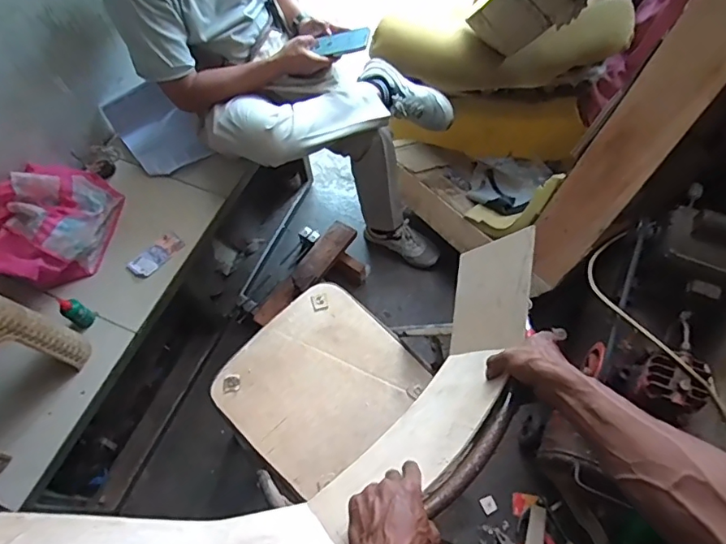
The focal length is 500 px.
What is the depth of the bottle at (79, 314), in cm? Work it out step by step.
Edge pixels: (58, 300), (92, 325)
Physical size parallel to the image plane ≈ 9.2 cm
Apparent size = √((92 - 58)² + (325 - 300)²) = 42 px
Distance from the camera = focal length · physical size / apparent size = 500 · 9.2 / 42 = 109.5 cm
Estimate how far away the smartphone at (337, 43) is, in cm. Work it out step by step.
Edge pixels: (311, 49), (370, 35)
Physical size parallel to the image plane ≈ 14.2 cm
Apparent size = √((370 - 311)² + (49 - 35)²) = 61 px
Distance from the camera = focal length · physical size / apparent size = 500 · 14.2 / 61 = 116.4 cm
